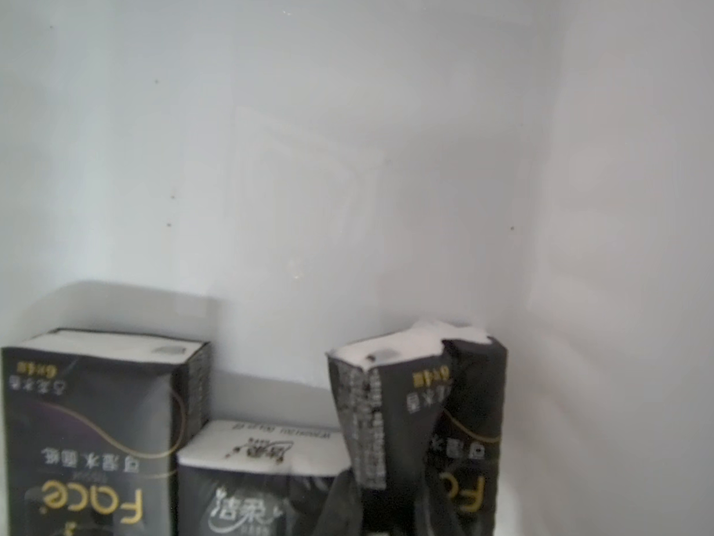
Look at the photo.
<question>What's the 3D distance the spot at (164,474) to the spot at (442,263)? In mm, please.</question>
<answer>About 87mm.</answer>
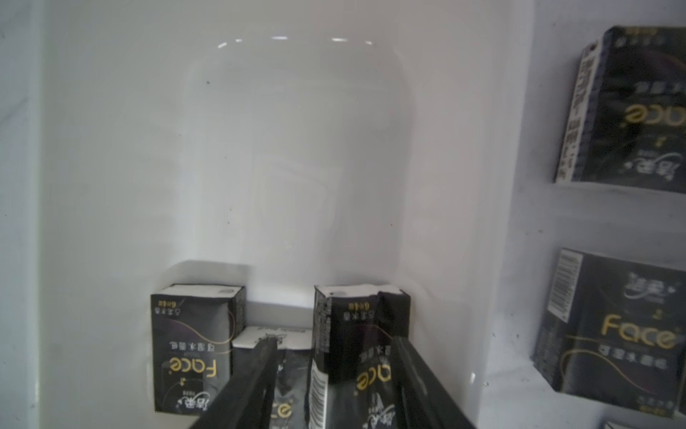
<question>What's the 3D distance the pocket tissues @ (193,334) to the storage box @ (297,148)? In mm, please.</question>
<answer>About 108mm.</answer>
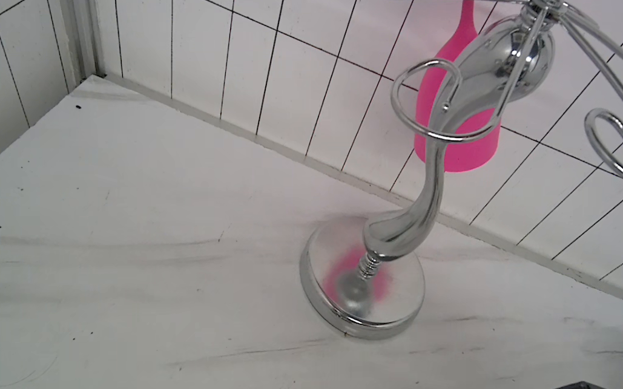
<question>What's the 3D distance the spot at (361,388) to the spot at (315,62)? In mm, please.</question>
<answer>About 356mm.</answer>
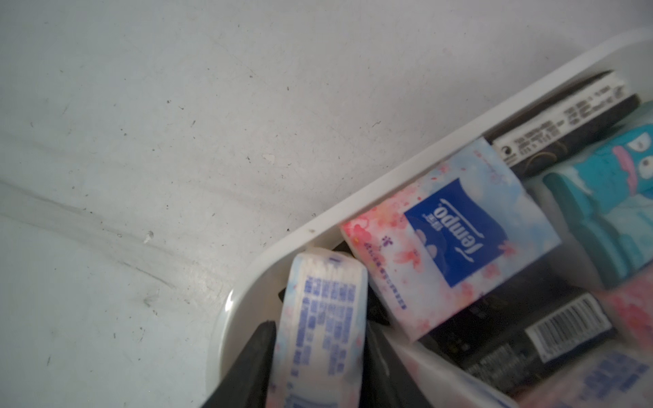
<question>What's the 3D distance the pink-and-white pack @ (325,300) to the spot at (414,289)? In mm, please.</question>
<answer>About 38mm.</answer>
